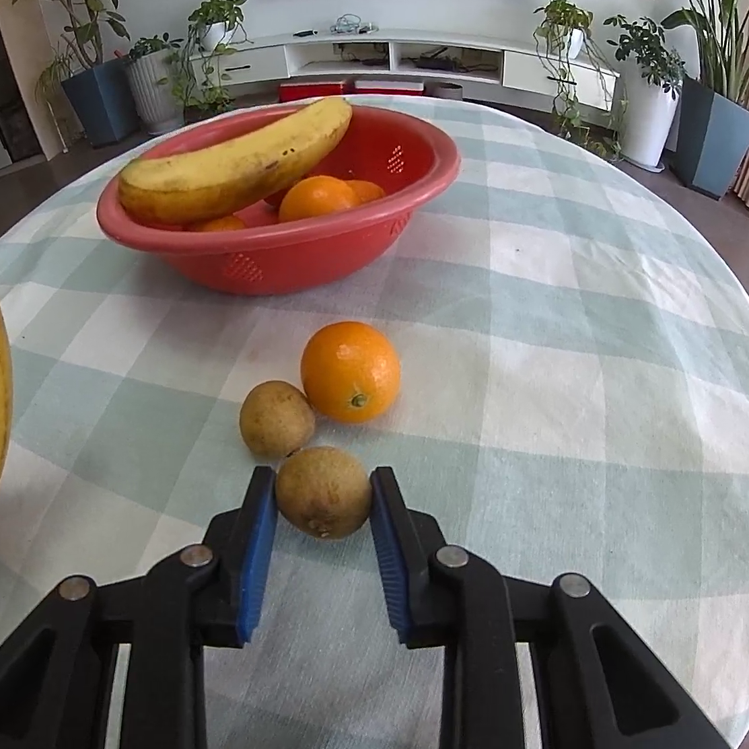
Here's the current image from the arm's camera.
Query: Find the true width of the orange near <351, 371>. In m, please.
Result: 0.034 meters, roughly.
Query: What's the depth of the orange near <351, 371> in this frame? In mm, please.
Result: The depth is 137 millimeters.
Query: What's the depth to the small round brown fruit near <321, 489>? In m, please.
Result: It's about 0.105 meters away.
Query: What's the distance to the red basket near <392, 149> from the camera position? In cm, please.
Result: It's roughly 23.3 centimeters from the lens.
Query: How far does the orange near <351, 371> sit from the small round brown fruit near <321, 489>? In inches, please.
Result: Roughly 1.8 inches in a straight line.
